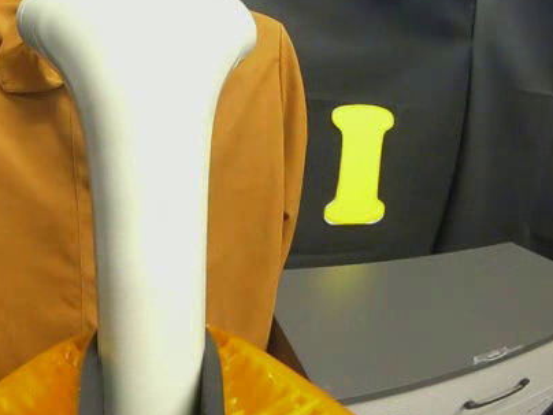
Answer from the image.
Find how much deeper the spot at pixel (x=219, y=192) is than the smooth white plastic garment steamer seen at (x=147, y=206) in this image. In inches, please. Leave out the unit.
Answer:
13.3
